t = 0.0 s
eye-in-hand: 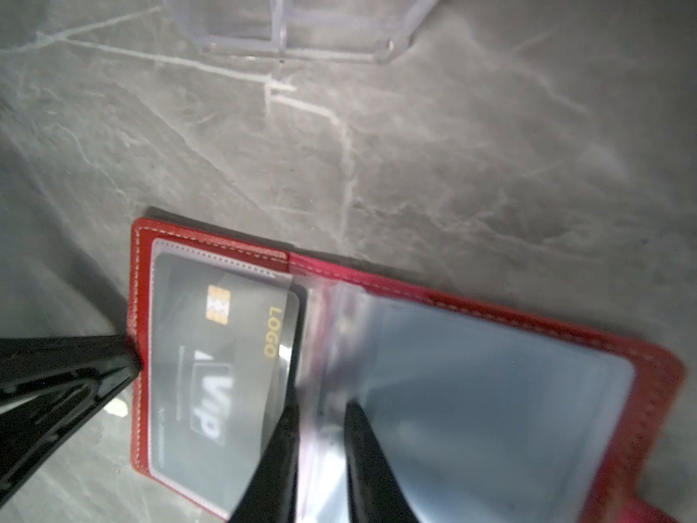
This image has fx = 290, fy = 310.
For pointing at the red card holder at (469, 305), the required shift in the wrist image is up.
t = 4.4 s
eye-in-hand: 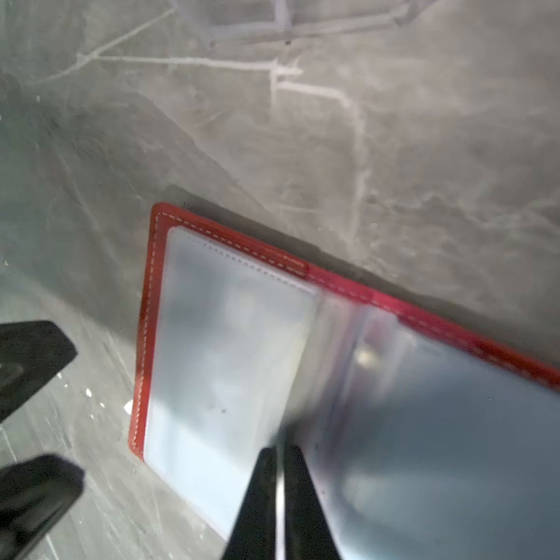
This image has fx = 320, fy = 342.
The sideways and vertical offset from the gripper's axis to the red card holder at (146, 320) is 1.9 inches to the left and 0.6 inches up.
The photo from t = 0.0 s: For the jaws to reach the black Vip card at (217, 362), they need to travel 1.4 inches to the left, 0.3 inches up and 0.6 inches forward.
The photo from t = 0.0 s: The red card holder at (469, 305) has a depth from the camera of 3.2 inches.
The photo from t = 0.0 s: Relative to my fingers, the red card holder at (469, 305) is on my right.
